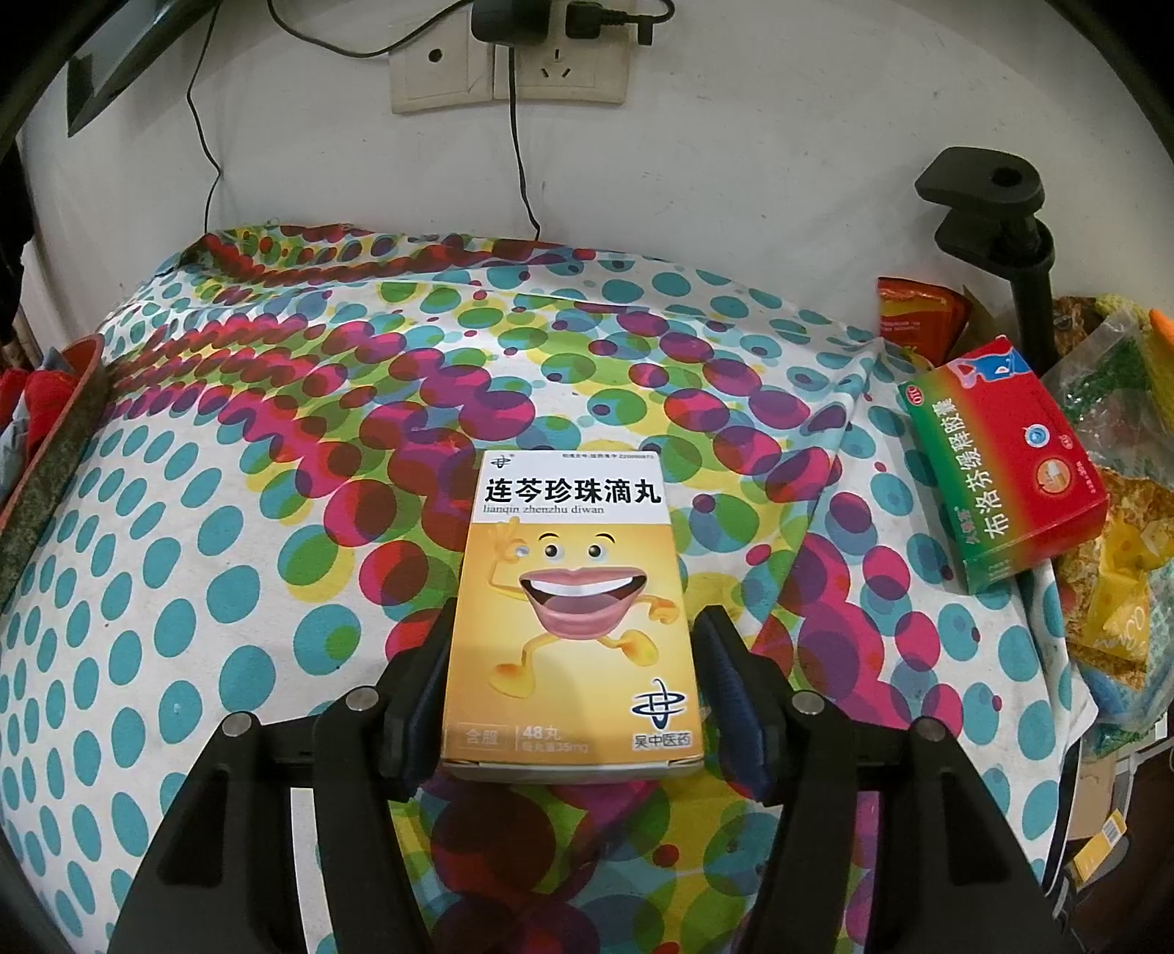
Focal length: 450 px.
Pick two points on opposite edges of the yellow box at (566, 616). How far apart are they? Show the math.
Real size: about 4.9 cm
Opposite edges: (456, 615), (684, 618)
Size in the image = sqrt((684 - 456)^2 + (618 - 615)^2) = 228 px
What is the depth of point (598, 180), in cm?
24.0
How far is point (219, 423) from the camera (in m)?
0.172
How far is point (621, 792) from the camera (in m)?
0.092
